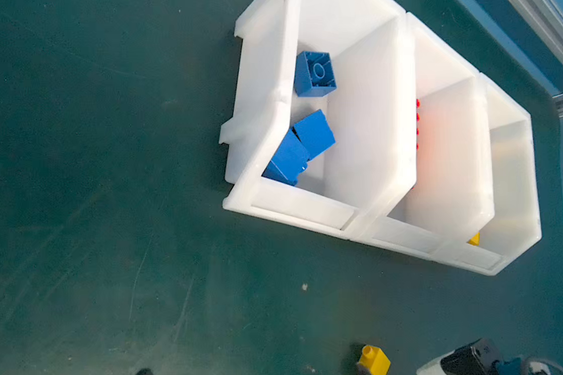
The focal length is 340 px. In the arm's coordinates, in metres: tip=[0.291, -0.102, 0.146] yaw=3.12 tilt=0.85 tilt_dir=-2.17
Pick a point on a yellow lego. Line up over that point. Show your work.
Yellow lego: pixel (374, 358)
Going straight down, the gripper lands at: (130, 308)
Offset right in the image ≈ 0.202 m
Offset up in the image ≈ -0.053 m
Image right, in the arm's axes = (cos(yaw), sin(yaw)) = (cos(3.12), sin(3.12)) = (-1.000, 0.022)
Image up, in the arm's axes = (-sin(yaw), cos(yaw)) = (-0.022, -1.000)
Move = offset right · image right + offset up · image up = 0.202 · (-1.000, 0.022) + (-0.053) · (-0.022, -1.000) = (-0.201, 0.057) m
Goal = tip + move = (0.291, -0.102) + (-0.201, 0.057) = (0.090, -0.045) m
Length of the move = √((-0.201)² + 0.057²) = 0.209 m
Lined up already (within 0.02 m)? 0.209 ≥ 0.02, so no
